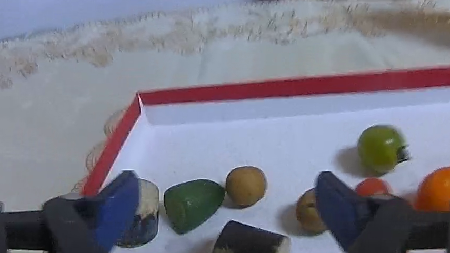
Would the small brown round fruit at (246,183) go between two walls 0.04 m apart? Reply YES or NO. YES.
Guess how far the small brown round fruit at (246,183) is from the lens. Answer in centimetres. 24.2 cm.
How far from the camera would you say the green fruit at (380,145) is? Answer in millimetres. 248 mm.
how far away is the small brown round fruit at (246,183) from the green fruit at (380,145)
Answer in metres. 0.093 m.
